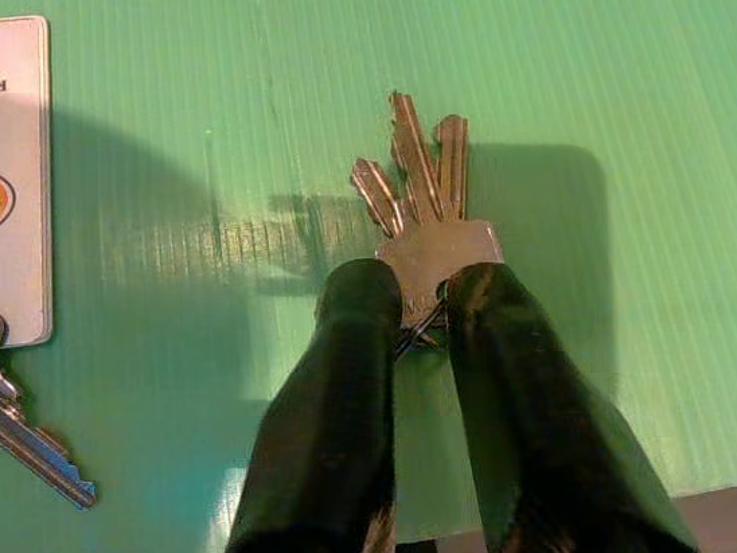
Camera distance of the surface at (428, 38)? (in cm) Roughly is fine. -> approx. 13 centimetres
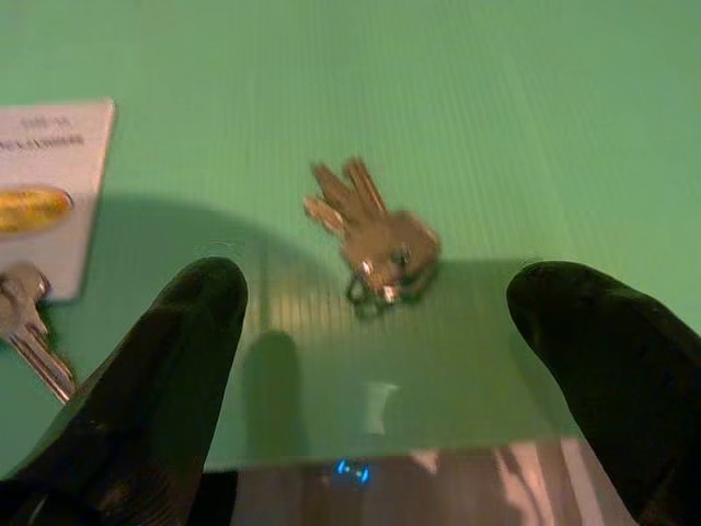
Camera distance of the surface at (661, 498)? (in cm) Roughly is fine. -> approx. 6 centimetres
